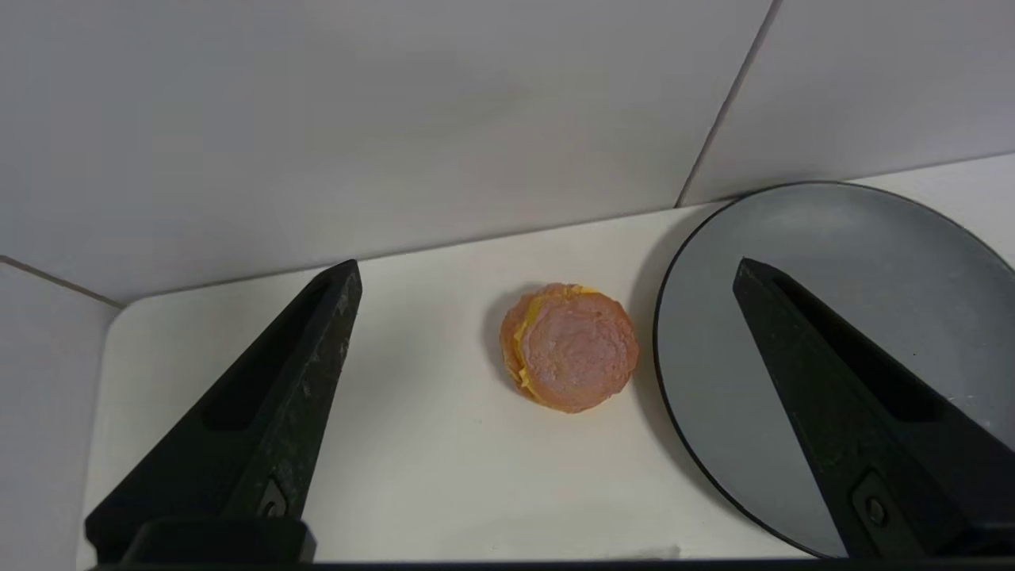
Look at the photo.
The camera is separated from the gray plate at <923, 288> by 317 mm.
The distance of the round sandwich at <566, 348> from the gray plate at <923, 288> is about 234 mm.
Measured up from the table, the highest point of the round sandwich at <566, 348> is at 54 mm.
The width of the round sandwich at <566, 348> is 74 mm.
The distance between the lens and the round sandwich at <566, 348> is 279 mm.
